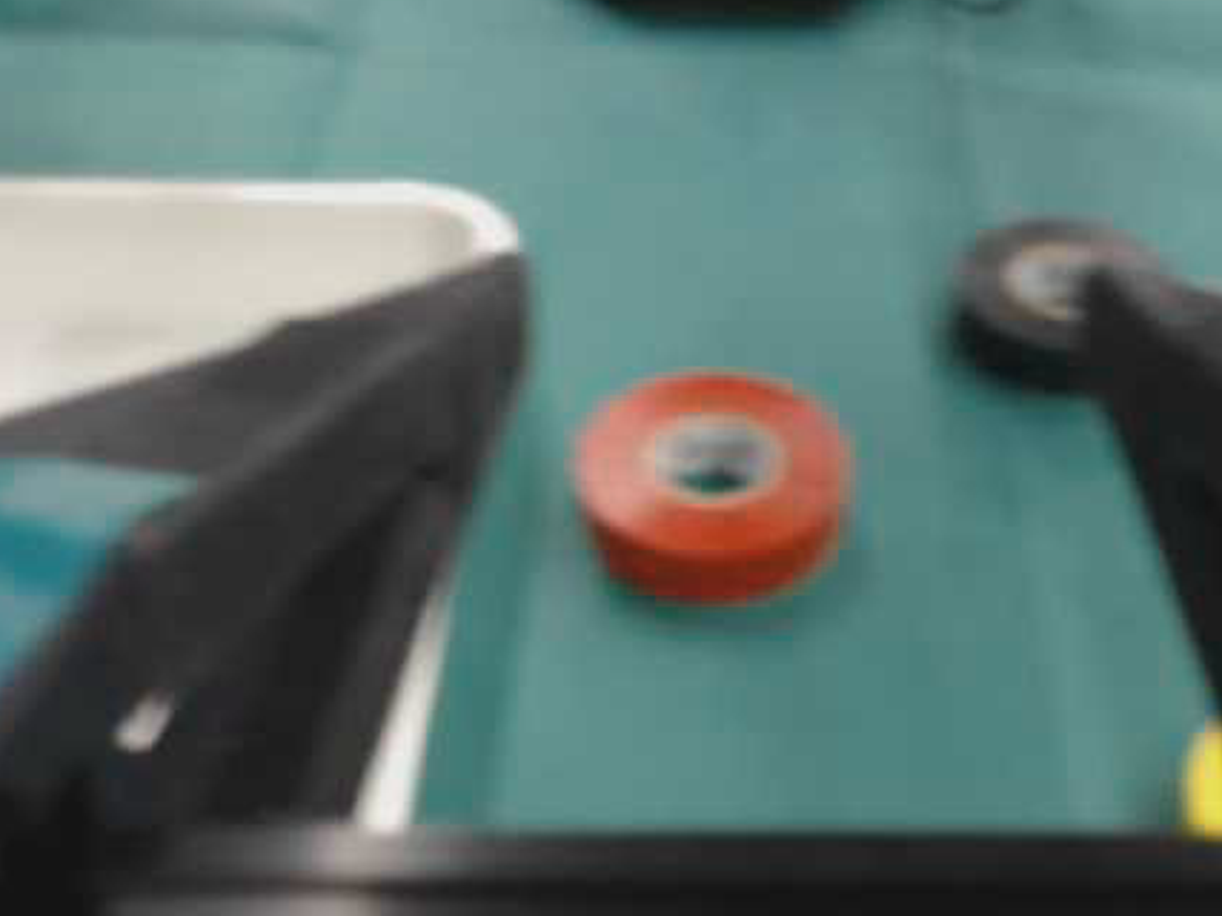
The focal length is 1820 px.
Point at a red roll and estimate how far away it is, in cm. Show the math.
Pixel: (714, 473)
Endpoints: (579, 488), (848, 488)
Span in pixels = 848 - 579 = 269 px
Real span ~ 7.4 cm
Depth = focal length * real span / span in pixels = 1820 * 7.4 / 269 = 50.1 cm
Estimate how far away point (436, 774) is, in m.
0.440
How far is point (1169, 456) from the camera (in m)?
0.145
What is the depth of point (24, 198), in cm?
56.1
